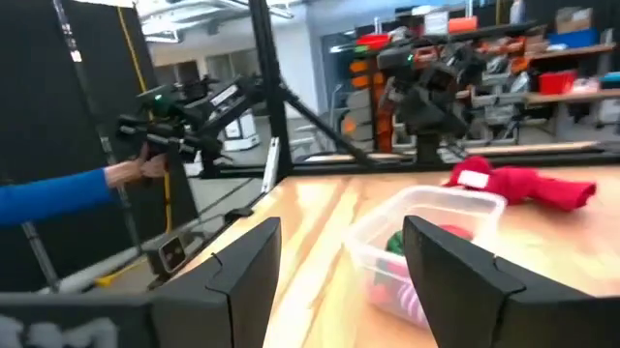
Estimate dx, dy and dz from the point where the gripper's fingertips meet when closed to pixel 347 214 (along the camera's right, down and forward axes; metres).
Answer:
(0.055, 0.051, 0.463)

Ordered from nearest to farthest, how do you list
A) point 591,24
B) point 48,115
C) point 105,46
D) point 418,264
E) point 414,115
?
point 418,264 < point 414,115 < point 48,115 < point 105,46 < point 591,24

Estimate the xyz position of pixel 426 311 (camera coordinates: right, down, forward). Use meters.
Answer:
(0.033, 0.038, 0.088)

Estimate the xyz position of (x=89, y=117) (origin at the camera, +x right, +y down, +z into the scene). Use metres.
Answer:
(-1.475, -0.390, 2.065)

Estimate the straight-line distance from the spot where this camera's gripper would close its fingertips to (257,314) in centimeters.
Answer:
4.3

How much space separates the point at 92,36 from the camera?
207.3 cm

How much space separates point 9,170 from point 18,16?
2.866ft

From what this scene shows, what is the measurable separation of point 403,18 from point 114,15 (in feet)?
10.480

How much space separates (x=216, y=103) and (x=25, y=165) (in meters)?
1.730

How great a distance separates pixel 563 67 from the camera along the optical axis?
3.891 metres

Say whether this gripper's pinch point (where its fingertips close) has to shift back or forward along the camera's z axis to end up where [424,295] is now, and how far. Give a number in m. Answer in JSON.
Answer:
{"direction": "back", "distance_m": 0.021}

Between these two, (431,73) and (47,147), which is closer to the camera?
(431,73)

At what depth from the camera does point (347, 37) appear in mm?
4458

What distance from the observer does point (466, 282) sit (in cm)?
6.9

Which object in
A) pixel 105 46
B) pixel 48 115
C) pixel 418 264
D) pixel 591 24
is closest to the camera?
pixel 418 264

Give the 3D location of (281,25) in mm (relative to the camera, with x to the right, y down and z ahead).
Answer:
(-445, -2250, 4659)

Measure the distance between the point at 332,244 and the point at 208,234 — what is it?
0.783 feet

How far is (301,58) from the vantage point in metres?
4.688

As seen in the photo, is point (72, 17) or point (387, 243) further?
point (72, 17)

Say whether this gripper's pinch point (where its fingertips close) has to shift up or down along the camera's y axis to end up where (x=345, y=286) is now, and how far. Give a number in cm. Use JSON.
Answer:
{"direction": "down", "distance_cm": 11.7}

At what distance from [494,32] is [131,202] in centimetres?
282.3

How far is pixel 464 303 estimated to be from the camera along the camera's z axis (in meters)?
0.070

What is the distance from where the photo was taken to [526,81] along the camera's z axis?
6.463 feet

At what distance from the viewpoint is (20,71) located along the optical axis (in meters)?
1.754

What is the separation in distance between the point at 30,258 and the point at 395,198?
7.730 ft

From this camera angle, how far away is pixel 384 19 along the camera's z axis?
13.999ft

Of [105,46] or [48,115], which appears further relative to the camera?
[105,46]
